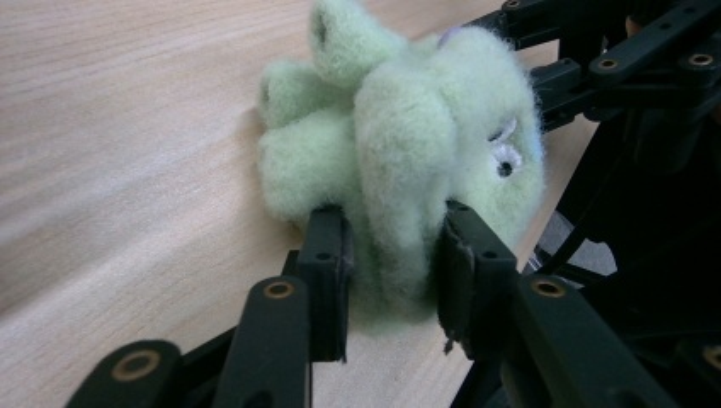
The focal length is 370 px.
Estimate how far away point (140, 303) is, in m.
0.09
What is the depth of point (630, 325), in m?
0.32
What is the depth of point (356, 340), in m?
0.11
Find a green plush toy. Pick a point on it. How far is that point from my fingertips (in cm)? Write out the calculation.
Where the fingertips would meet: at (392, 228), depth ≈ 11.4 cm
Green plush toy: at (402, 119), depth ≈ 8.0 cm
Ahead = object depth − fingertip depth = 8.0 − 11.4 = -3.4 cm
Right of the fingertips ≈ -0.1 cm
Down from the fingertips ≈ -2.6 cm
Total distance = √(ahead² + right² + down²) = √((-3.4)² + (-0.1)² + (-2.6)²) = 4.3 cm
